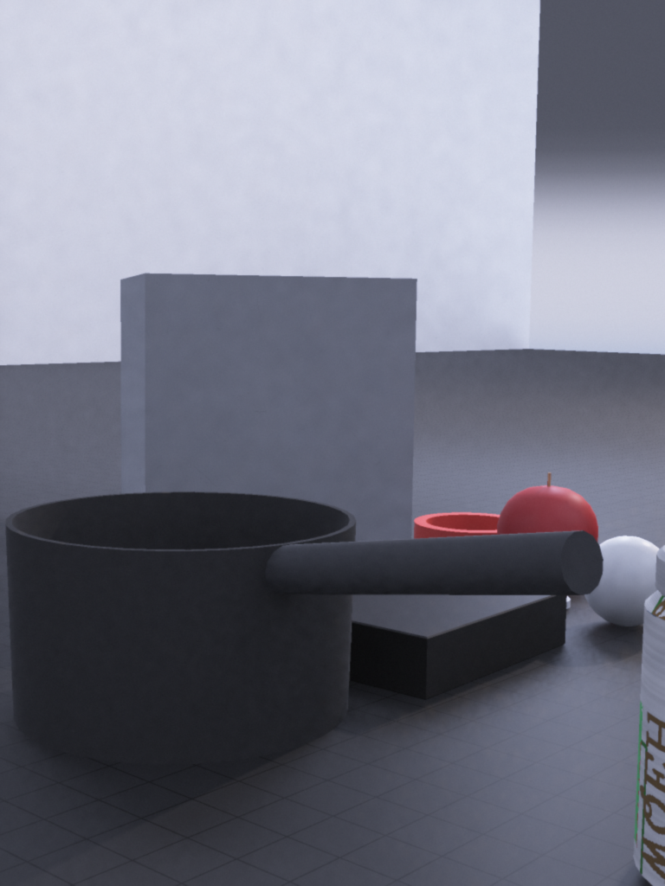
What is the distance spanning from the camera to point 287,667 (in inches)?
22.19

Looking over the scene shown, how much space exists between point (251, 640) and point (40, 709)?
104 mm

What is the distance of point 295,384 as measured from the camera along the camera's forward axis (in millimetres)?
924

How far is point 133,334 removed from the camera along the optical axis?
39.76 inches

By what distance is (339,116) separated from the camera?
15.958 feet

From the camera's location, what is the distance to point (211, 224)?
173.72 inches

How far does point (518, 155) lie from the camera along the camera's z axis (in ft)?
19.026

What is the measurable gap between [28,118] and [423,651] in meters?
3.491

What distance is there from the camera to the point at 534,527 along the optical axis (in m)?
0.903

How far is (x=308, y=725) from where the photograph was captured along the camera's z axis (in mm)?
578

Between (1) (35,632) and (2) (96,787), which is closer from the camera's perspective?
(2) (96,787)

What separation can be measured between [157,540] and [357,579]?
22.5 centimetres

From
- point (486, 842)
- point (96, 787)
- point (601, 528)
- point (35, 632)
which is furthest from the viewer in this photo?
point (601, 528)

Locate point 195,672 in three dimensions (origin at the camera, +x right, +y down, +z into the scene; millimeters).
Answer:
(-59, 99, 545)

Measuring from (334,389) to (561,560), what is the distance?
52.3 cm

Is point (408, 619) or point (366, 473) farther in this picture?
point (366, 473)

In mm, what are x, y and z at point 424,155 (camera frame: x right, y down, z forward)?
(386, -1204, 5280)

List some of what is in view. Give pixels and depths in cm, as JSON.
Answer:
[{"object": "ball", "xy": [624, 581], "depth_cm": 77.3}]
